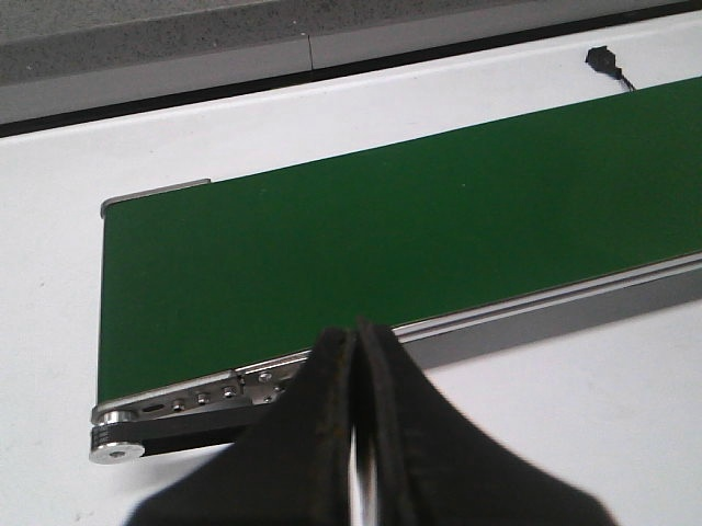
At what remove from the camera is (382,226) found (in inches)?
14.20

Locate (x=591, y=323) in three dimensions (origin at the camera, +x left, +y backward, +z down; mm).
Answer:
(-168, -379, 60)

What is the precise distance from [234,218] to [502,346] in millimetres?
206

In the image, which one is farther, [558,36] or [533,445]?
[558,36]

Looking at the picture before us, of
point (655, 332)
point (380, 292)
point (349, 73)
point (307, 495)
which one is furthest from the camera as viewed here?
point (349, 73)

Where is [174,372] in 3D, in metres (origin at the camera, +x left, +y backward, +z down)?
(0.100, -0.307, 0.076)

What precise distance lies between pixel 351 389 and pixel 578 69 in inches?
21.42

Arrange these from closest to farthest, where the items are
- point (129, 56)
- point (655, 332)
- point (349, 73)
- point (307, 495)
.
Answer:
point (307, 495) < point (655, 332) < point (129, 56) < point (349, 73)

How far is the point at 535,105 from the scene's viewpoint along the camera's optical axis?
523 millimetres

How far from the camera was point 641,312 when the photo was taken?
1.259 ft

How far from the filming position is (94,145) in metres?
0.523

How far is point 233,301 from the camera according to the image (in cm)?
33.2

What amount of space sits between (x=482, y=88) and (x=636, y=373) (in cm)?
30.8

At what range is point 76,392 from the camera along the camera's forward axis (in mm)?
375

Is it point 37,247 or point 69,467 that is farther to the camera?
point 37,247

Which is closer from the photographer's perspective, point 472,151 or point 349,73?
point 472,151

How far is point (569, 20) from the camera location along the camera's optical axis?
58.4 centimetres

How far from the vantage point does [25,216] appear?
47.3cm

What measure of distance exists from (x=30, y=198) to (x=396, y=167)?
33.4 cm

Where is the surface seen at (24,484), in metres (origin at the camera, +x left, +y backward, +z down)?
(0.206, -0.340, 0.155)

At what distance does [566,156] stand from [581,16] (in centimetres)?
28.2

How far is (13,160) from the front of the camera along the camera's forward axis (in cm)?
51.6
